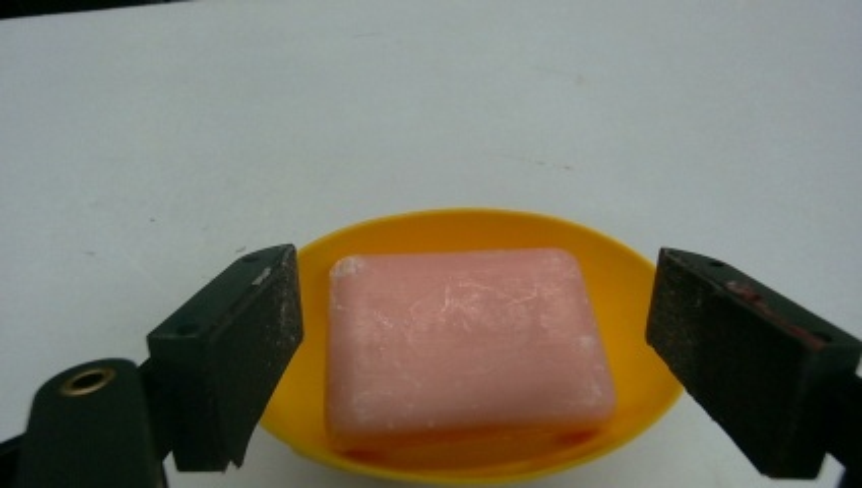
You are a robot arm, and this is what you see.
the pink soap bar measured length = 3 inches
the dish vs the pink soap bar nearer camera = the pink soap bar
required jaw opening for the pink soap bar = 2 inches
